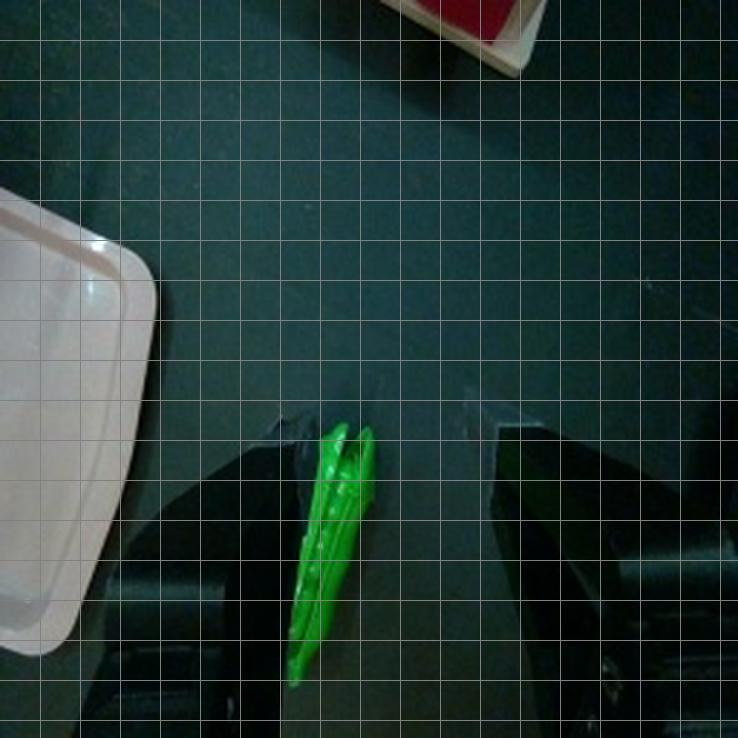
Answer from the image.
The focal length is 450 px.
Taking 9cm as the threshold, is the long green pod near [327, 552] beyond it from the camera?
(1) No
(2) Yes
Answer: 2
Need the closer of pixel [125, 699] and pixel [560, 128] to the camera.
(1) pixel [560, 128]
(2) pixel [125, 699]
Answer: 2
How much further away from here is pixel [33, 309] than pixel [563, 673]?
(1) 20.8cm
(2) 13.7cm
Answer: 2
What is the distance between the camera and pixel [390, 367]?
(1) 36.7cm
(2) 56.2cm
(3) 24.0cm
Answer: 3
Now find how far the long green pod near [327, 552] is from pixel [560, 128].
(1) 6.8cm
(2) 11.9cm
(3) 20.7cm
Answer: 3
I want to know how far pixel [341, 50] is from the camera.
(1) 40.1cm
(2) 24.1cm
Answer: 2
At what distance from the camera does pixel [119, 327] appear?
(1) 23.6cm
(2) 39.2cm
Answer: 1
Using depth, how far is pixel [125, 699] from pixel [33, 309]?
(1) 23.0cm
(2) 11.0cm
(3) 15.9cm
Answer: 1
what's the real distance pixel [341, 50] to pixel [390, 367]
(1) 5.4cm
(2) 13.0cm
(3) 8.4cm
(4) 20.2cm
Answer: 2
